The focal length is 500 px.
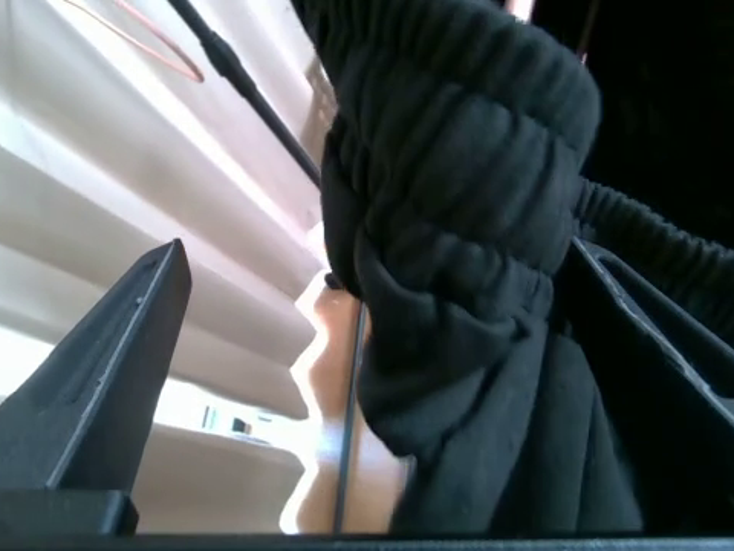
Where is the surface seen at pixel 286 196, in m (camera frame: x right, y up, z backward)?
(-0.190, 0.186, -1.167)

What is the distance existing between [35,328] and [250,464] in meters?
0.535

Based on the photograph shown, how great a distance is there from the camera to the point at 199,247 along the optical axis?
2.948 feet

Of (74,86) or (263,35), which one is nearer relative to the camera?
(74,86)

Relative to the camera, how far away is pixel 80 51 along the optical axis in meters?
0.658

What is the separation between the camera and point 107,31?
2.257 feet

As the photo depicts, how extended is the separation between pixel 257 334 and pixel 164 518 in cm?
40.8

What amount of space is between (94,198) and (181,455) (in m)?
0.440

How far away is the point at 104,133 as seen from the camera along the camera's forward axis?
27.60 inches

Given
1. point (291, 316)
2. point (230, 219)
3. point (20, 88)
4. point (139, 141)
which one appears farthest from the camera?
point (291, 316)

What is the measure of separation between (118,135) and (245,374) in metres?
0.511

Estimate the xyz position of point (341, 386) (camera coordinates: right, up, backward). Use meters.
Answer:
(-0.065, -0.278, -1.247)

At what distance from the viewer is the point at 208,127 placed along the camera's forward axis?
2.907 ft

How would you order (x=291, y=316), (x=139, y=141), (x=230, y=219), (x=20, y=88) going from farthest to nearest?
1. (x=291, y=316)
2. (x=230, y=219)
3. (x=139, y=141)
4. (x=20, y=88)

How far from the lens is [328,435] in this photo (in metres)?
1.212

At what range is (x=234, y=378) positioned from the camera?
3.114ft

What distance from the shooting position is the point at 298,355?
126.8 centimetres

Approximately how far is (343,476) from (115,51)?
0.969m

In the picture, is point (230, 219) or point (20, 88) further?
point (230, 219)

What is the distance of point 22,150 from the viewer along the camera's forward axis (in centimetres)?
60.0

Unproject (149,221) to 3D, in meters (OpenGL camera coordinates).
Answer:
(-0.351, 0.088, -0.783)

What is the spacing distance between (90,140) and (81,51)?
0.388 ft

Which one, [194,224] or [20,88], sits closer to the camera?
[20,88]
